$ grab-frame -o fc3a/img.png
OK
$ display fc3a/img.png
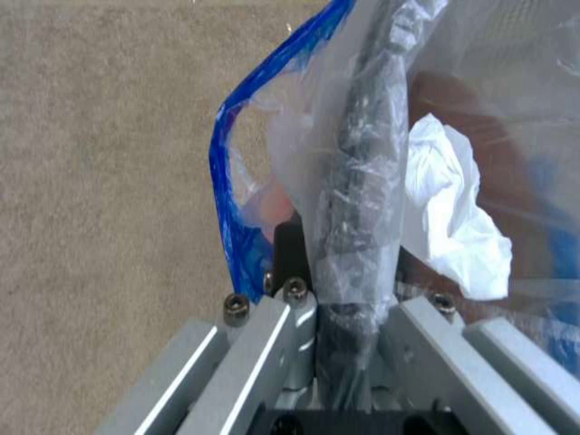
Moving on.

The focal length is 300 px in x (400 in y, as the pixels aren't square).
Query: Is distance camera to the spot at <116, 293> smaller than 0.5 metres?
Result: yep
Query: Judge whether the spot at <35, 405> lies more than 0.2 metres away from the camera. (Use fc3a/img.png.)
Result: yep
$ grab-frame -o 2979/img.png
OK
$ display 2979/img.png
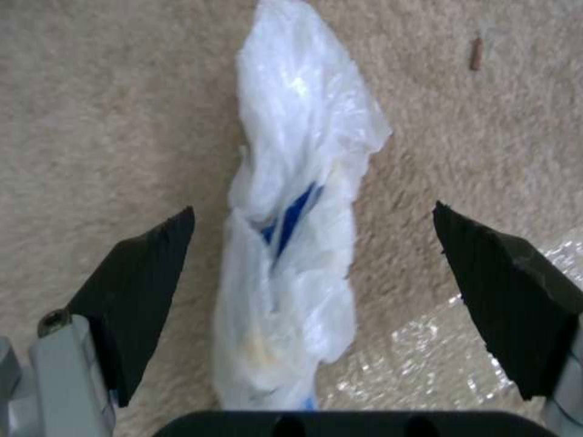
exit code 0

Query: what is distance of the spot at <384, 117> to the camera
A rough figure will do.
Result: 0.17 metres
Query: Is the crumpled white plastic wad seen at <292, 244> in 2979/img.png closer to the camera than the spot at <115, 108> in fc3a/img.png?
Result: yep
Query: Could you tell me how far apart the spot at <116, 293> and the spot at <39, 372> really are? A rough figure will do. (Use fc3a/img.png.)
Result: 0.10 metres
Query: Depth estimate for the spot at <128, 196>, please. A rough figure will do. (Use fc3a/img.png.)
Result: 0.39 metres
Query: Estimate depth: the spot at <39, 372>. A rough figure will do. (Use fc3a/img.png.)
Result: 0.34 metres
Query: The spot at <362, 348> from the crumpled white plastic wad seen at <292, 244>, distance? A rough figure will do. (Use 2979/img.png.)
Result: 0.07 metres
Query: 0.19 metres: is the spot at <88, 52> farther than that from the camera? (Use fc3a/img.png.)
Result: yep
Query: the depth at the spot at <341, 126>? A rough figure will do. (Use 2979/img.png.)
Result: 0.13 metres
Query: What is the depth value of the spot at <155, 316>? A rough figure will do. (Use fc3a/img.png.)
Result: 0.38 metres
